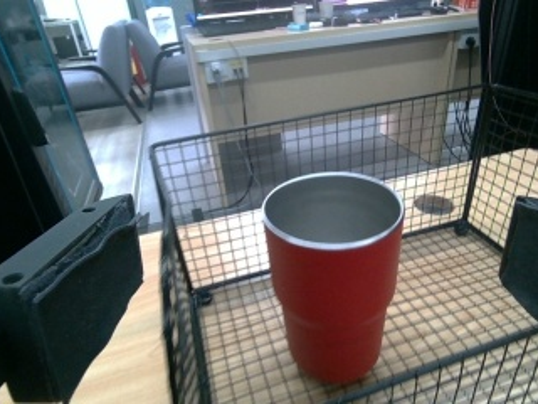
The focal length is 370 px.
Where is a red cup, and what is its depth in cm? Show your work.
Position in the image: (333, 212)
Edge pixels: (332, 174), (332, 382)
Span in pixels = 382 − 174 = 208 px
Actual span ≈ 14.7 cm
Distance from the camera = focal length × actual span ÷ span in pixels = 370 × 14.7 ÷ 208 = 26.1 cm
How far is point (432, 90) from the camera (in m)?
1.863
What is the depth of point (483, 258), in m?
0.375
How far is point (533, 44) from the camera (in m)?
1.258
